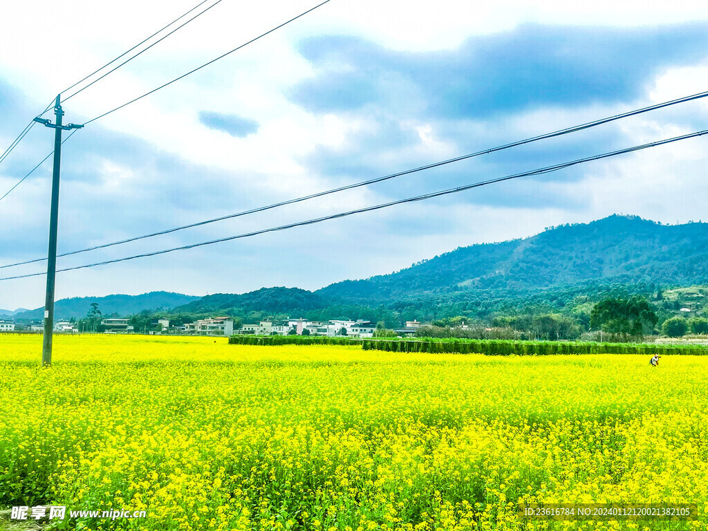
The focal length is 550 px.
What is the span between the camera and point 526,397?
14.5 m

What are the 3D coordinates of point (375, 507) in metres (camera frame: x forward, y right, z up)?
(6.54, 0.26, -2.88)

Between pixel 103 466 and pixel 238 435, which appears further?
pixel 238 435

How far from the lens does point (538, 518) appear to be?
6375 mm

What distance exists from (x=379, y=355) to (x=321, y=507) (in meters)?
28.4

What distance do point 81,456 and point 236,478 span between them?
8.13 feet

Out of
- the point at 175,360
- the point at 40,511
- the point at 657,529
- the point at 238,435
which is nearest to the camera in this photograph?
the point at 657,529

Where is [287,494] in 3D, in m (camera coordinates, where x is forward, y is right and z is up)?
(7.67, -0.93, -3.18)

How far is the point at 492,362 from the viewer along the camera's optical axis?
3019cm

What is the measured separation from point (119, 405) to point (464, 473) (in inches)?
358

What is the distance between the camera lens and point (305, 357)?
29.1m

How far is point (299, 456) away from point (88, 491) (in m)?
2.90

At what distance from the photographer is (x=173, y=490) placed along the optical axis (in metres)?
6.96

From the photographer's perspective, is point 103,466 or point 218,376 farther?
point 218,376

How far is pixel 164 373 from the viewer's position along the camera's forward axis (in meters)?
21.4

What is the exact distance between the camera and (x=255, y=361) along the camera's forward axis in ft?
89.5

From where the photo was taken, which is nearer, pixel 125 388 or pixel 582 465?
pixel 582 465

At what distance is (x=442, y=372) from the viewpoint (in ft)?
74.5

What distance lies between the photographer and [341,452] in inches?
342

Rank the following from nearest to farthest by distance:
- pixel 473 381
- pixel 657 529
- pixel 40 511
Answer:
pixel 657 529, pixel 40 511, pixel 473 381

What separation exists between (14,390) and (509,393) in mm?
13796

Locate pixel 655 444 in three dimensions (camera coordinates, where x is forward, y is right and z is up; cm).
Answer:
(960, 525, -312)

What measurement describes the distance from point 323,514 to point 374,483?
0.84 metres
